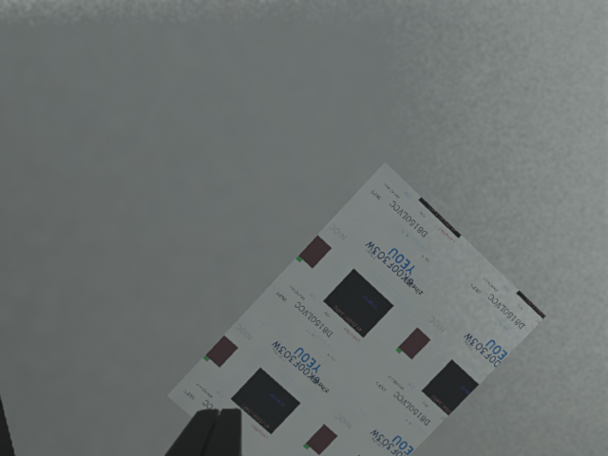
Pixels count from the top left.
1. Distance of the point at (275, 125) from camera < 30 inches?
yes
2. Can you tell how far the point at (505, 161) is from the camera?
15.0 inches
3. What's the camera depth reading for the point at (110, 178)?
14.9 inches
